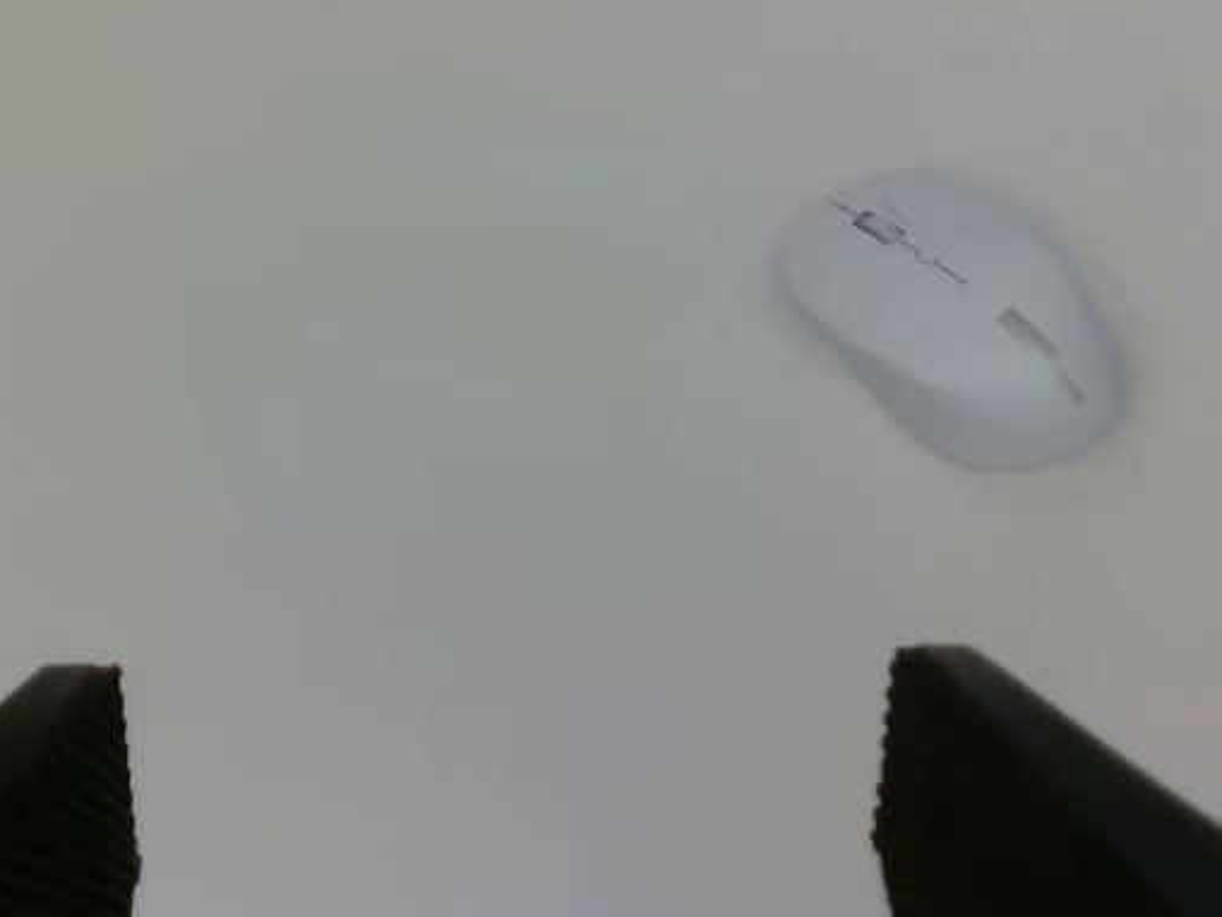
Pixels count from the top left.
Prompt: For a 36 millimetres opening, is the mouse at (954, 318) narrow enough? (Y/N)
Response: N

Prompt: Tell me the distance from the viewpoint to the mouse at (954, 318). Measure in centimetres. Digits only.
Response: 39.6

